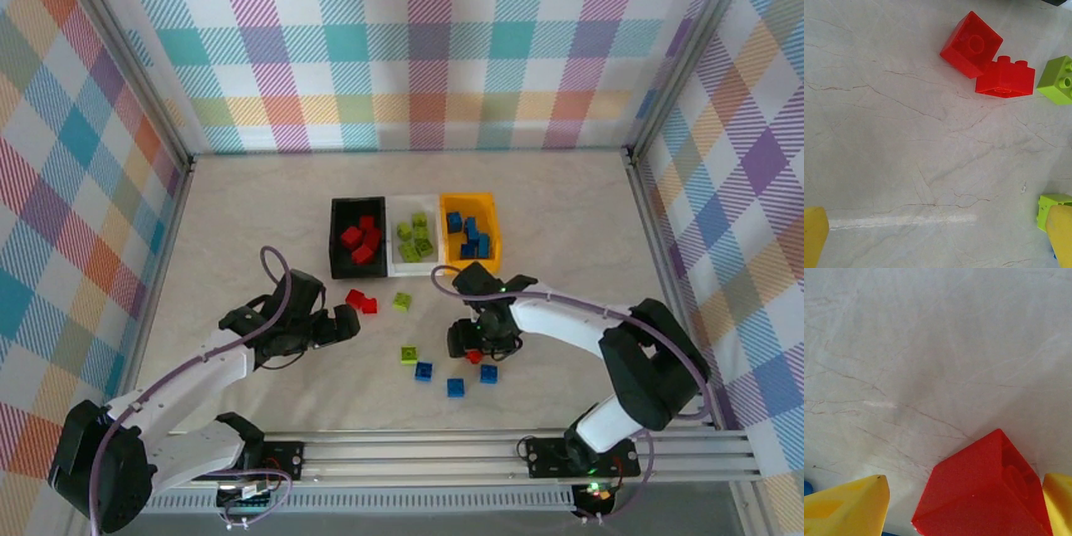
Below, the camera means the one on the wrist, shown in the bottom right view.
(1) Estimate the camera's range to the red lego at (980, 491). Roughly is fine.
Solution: 68 millimeters.
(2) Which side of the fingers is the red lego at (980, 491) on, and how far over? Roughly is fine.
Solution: Right by 5 millimeters.
